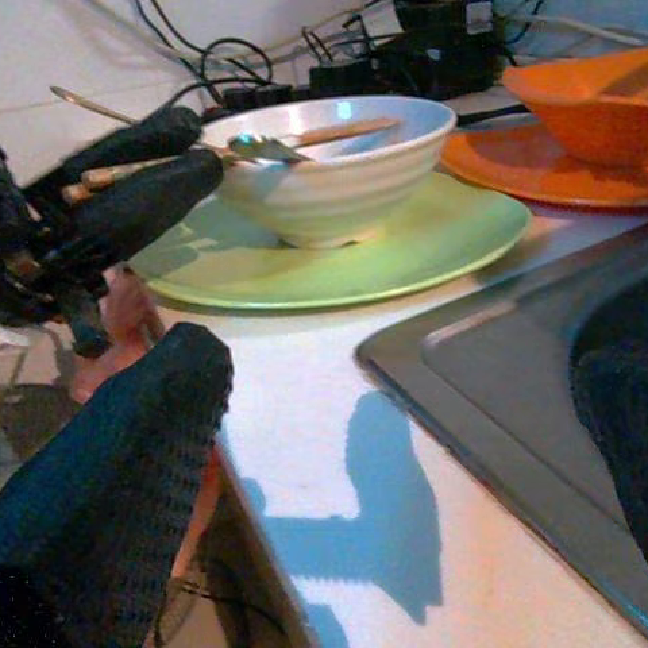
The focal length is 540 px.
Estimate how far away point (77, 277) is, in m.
0.222
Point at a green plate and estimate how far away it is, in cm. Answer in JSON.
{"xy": [216, 259], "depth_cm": 31.6}
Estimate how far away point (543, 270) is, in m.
0.281
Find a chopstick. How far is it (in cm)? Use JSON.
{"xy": [96, 178], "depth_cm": 21.5}
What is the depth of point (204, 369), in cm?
8.6
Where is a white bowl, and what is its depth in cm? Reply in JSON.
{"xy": [330, 201], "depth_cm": 28.0}
